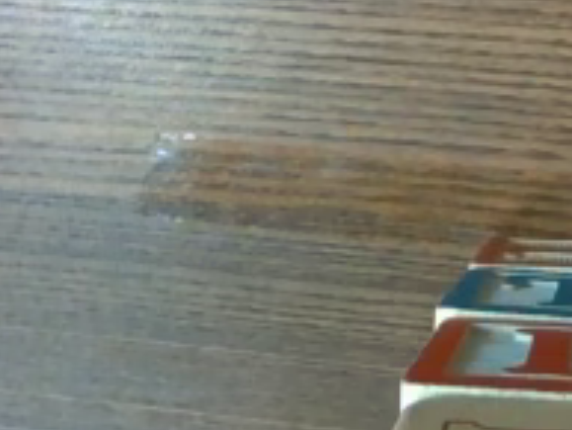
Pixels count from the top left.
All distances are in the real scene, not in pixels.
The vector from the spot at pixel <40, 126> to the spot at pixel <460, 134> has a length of 0.089 m.
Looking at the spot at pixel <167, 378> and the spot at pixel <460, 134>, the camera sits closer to the spot at pixel <460, 134>.
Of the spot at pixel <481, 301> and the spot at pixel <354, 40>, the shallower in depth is the spot at pixel <481, 301>.
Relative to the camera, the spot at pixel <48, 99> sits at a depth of 0.217 m.
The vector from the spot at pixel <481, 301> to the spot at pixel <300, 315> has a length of 0.071 m.
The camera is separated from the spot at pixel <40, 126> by 0.219 m.
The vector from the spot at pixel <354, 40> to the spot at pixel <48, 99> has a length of 0.066 m.
